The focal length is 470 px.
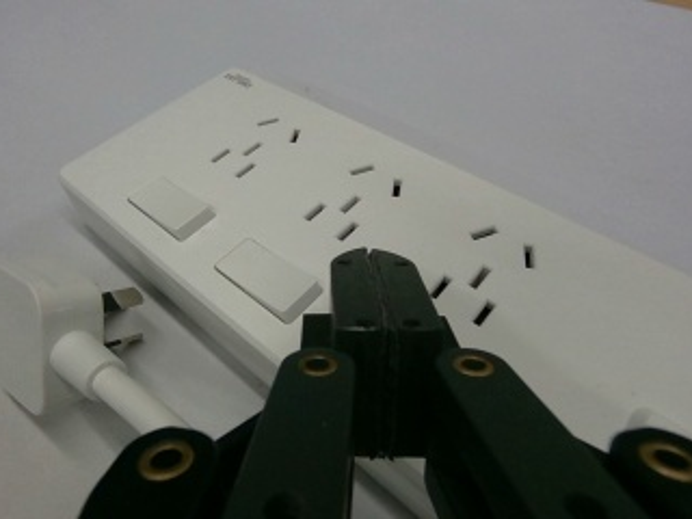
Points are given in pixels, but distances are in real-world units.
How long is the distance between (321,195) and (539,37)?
0.586 feet

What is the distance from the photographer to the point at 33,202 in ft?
0.603

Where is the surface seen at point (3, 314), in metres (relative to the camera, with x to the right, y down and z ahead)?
(-0.088, 0.014, 0.116)

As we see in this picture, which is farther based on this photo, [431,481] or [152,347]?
[152,347]

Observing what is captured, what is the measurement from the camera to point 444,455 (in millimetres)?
72

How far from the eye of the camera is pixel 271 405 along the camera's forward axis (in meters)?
0.062

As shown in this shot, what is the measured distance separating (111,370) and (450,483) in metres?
0.076

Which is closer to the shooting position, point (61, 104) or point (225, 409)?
point (225, 409)

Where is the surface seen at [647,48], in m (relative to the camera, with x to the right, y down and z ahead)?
(0.150, -0.105, 0.238)

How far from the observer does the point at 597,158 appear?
188 mm

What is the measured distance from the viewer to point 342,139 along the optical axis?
161 millimetres

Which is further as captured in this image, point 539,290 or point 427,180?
point 427,180

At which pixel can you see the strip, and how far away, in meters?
(411, 171), 0.150 meters

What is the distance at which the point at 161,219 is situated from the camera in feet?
0.460

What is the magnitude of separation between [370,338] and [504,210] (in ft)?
0.256

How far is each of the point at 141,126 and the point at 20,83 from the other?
0.128 m

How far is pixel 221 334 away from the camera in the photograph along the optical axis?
13.0 centimetres

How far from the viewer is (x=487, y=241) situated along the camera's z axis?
0.131 metres
